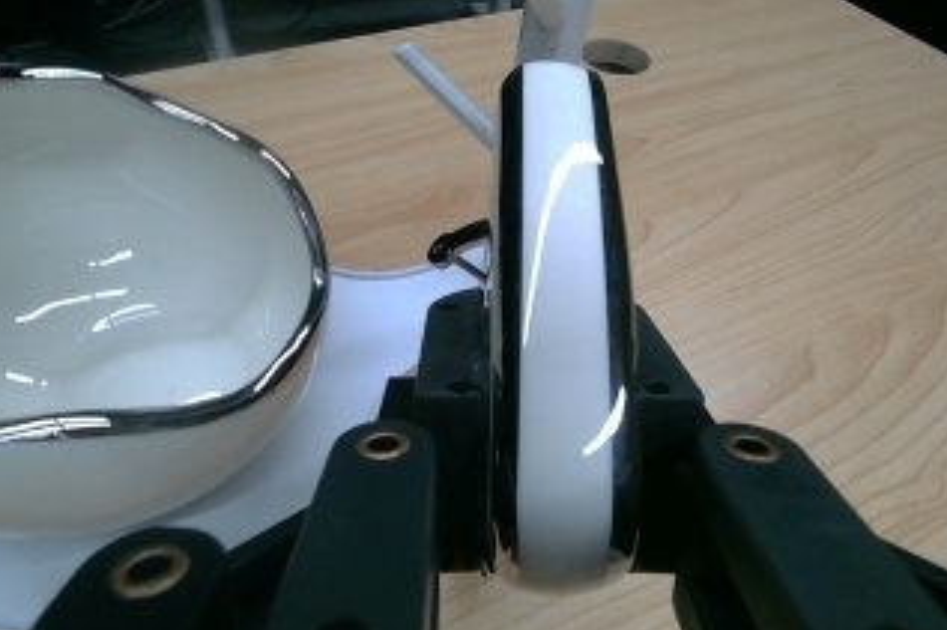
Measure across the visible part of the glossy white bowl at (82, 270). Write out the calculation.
Actual size ≈ 13.1 cm
Edges: (80, 73), (80, 529)
Size in the image = 529 - 73 = 456 px
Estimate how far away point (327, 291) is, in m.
0.198
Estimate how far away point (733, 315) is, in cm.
29.9
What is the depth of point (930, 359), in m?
0.289
